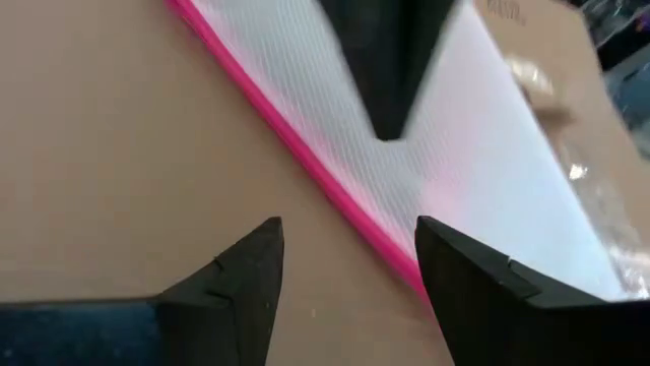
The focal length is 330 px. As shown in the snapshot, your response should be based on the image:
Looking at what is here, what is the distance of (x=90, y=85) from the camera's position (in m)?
0.16

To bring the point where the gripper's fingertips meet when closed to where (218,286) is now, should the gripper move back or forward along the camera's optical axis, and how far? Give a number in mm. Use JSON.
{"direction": "back", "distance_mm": 46}

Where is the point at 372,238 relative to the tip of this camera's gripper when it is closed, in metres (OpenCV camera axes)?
(0.015, 0.009, 0.063)

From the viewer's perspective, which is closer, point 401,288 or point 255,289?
point 255,289

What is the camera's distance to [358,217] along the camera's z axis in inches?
6.82

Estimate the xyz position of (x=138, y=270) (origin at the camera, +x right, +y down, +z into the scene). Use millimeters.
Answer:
(-79, 37, 141)

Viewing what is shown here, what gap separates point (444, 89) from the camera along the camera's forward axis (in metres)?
0.22

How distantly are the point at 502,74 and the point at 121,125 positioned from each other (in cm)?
26.2

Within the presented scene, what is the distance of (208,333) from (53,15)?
0.21 meters

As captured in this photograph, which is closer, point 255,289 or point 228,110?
point 255,289

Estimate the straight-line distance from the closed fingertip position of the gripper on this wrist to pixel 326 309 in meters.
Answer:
0.07

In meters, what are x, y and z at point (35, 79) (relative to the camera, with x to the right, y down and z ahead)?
(-0.137, -0.050, 0.156)

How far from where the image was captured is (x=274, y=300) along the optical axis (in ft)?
0.30

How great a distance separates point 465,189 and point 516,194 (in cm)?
4.2

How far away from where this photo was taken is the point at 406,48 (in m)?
0.11

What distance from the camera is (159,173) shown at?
0.16 meters

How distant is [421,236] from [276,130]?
107 millimetres

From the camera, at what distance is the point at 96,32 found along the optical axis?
0.575ft

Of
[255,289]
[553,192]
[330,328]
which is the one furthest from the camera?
[553,192]

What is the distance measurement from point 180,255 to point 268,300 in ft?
0.27

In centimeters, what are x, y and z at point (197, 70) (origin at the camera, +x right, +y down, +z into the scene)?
(-7.1, -6.4, 18.6)

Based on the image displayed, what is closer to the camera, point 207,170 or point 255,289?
point 255,289

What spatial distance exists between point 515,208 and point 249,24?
19.7cm

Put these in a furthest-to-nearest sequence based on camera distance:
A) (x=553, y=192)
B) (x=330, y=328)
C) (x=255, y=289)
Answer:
(x=553, y=192) > (x=330, y=328) > (x=255, y=289)

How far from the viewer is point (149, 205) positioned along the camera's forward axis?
152 mm

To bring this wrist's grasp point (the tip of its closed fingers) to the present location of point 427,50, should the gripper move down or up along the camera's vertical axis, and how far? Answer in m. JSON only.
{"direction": "up", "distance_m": 0.065}

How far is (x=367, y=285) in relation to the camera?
0.17 m
